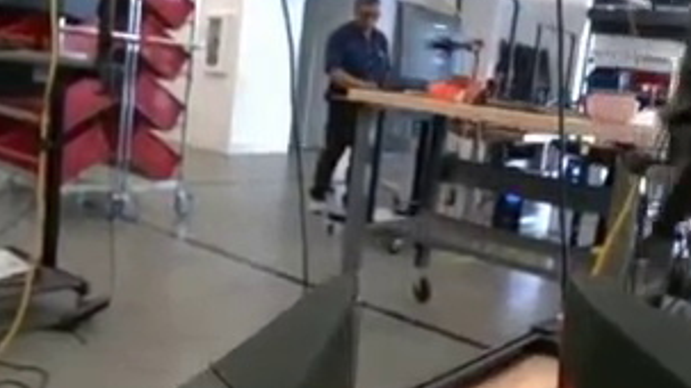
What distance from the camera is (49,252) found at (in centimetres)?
334.2

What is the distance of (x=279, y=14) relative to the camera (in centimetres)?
562.4

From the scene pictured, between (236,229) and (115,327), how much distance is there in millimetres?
1497

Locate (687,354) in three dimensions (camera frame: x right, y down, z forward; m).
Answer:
(0.036, 0.017, 0.075)

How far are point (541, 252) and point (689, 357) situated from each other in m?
3.424

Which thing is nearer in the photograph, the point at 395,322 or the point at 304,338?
the point at 304,338

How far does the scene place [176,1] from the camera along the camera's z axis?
4.497 meters

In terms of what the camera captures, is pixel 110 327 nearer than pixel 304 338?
No

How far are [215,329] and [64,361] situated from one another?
0.642 metres

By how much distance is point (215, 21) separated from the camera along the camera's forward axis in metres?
5.604

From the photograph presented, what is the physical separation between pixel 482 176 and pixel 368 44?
1.255 m

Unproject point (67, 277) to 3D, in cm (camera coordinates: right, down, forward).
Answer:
(-117.4, 35.2, 324.0)

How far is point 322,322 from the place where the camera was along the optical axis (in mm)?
88

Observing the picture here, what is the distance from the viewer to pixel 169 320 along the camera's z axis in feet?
10.546

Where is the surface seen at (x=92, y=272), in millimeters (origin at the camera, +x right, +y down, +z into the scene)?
(-1224, 382, 3709)

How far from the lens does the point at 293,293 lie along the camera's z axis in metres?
3.720

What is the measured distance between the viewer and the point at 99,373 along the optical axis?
267.0 centimetres

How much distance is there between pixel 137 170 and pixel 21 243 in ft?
4.022

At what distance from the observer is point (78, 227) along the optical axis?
4450 millimetres
